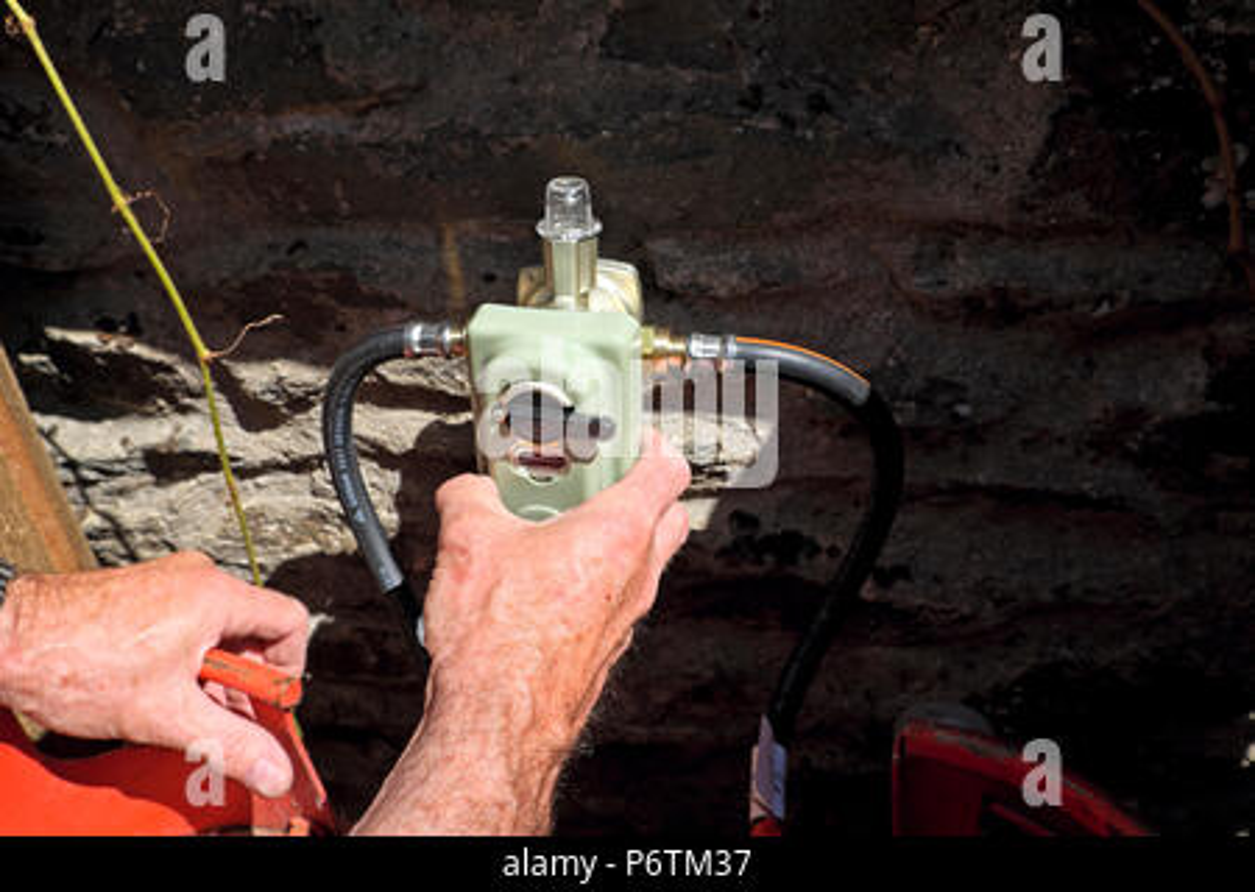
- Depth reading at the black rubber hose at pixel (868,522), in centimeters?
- Roughly 83.1cm from the viewpoint.
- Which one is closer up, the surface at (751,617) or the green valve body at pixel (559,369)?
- It's the green valve body at pixel (559,369).
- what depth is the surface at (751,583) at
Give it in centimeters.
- I'd say 96.5cm.
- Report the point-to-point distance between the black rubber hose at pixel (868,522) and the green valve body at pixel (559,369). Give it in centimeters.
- 22.8cm
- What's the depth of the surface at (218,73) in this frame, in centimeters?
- I'd estimate 81.6cm.
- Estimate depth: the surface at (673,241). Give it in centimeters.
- I'd estimate 85.3cm.
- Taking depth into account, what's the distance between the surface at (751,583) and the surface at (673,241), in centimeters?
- approx 23.3cm
